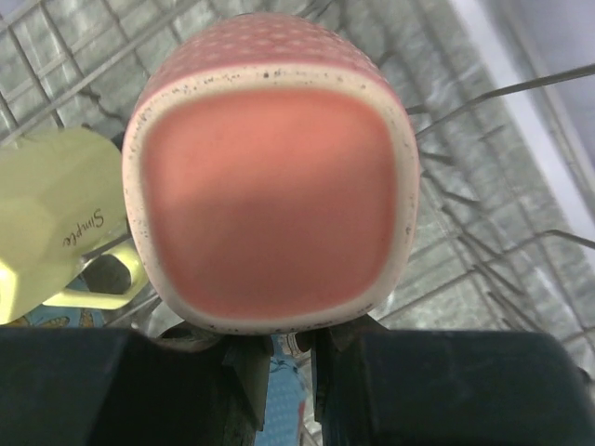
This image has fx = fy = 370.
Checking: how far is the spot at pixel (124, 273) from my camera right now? 25.8 centimetres
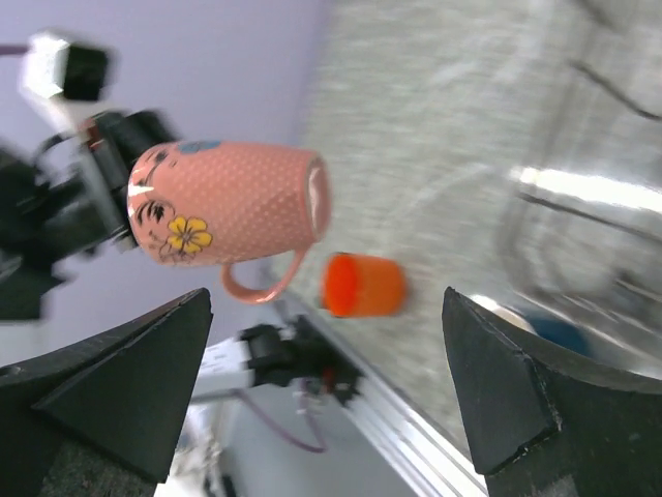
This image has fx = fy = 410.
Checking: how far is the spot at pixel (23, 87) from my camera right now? 59.1 centimetres
